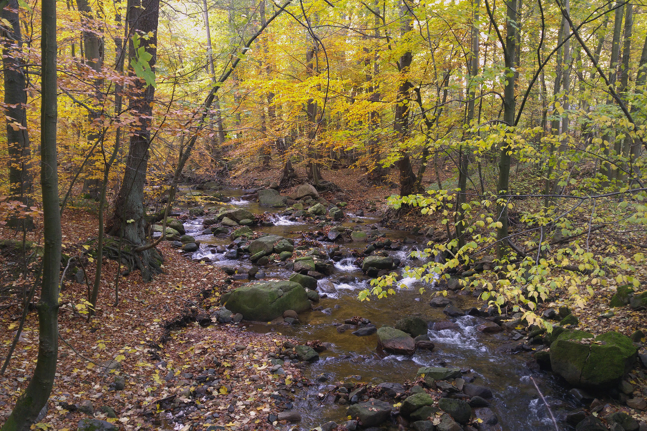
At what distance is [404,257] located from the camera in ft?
39.3

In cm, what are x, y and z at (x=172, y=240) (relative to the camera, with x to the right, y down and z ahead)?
(-519, 86, 1238)

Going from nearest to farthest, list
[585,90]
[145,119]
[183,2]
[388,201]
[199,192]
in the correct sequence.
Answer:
[388,201]
[585,90]
[145,119]
[183,2]
[199,192]

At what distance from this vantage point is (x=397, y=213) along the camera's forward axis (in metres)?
15.9

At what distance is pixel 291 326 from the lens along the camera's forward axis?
7805mm

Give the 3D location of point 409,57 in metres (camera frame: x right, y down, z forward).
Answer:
(3.18, -5.85, 13.31)

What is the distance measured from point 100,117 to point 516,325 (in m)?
8.43

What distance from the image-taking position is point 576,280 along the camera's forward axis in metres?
3.50

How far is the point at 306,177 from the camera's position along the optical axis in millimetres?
23078

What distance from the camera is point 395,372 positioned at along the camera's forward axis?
20.5 feet

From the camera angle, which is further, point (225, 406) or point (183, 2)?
point (183, 2)

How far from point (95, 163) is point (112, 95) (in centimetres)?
200

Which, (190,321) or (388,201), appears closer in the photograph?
(388,201)

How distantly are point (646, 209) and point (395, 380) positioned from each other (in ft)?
14.2

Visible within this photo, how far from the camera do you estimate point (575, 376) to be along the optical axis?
560cm

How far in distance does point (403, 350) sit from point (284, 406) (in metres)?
2.69

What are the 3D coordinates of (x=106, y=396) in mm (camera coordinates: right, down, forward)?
(-2725, 2275, 4516)

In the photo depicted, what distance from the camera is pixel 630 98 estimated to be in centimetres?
546

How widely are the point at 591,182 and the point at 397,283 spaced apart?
586 centimetres

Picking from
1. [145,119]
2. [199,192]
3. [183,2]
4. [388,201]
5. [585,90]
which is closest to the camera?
[388,201]

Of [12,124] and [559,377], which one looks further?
[559,377]

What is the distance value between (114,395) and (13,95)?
610 centimetres

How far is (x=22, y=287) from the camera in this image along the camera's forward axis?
5.56 metres
